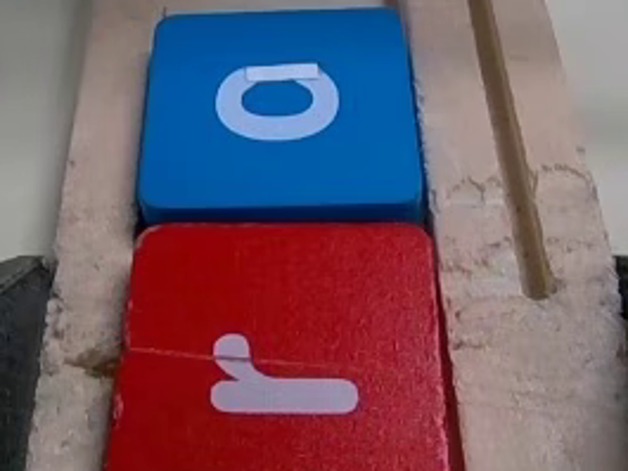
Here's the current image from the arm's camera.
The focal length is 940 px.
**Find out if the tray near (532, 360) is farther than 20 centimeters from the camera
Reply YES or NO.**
NO

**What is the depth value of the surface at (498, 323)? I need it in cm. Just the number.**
9.7

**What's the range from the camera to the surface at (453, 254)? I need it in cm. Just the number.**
10.1

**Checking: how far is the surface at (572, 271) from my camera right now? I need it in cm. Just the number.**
10.4

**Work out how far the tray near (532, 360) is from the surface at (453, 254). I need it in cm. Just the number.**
1.4

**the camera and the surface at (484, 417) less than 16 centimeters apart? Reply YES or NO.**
YES

